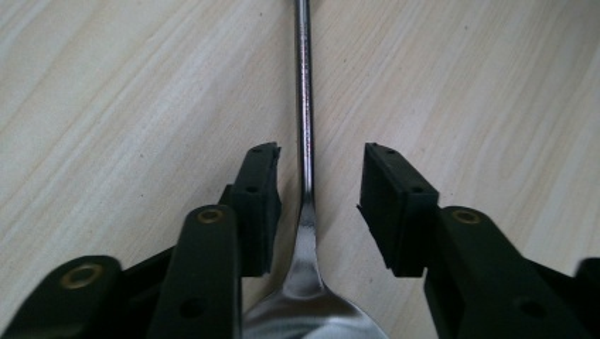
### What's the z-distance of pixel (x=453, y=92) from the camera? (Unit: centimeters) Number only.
14.3

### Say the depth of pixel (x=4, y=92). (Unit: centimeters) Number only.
11.7

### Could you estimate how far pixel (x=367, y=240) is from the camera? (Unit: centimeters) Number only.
12.6

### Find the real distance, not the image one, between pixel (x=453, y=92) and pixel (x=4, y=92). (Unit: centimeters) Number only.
18.7

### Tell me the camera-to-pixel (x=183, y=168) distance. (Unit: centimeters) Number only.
12.1

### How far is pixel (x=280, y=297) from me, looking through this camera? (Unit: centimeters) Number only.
9.9

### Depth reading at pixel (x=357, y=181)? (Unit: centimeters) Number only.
13.0

